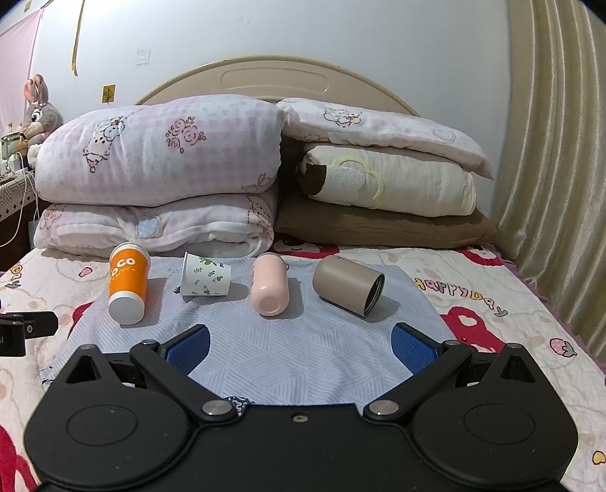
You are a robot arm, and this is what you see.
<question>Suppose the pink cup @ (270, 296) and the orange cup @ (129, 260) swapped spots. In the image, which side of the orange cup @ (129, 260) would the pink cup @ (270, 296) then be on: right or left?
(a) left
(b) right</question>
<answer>a</answer>
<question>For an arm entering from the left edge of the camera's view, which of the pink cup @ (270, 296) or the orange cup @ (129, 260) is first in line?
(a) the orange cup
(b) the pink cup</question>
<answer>a</answer>
